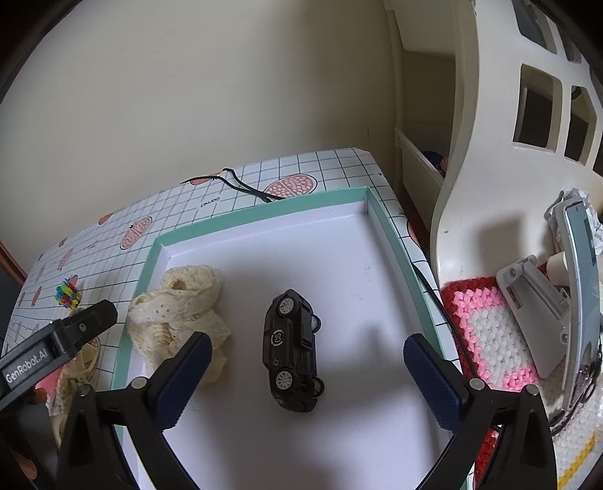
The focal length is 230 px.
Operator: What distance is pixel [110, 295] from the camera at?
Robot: The camera is separated from pixel [110, 295] by 22.2 centimeters.
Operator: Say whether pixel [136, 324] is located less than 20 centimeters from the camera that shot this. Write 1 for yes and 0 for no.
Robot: 1
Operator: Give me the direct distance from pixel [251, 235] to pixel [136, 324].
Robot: Measured point to point, pixel [251, 235] and pixel [136, 324] are 13.7 centimeters apart.
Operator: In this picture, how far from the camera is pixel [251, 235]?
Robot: The depth of pixel [251, 235] is 22.5 centimeters.
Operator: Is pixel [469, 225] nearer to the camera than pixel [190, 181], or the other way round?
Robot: In the depth comparison of pixel [190, 181] and pixel [469, 225], the closer one is pixel [469, 225].
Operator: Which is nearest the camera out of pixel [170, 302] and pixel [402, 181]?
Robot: Of pixel [170, 302] and pixel [402, 181], the camera is closer to pixel [170, 302].
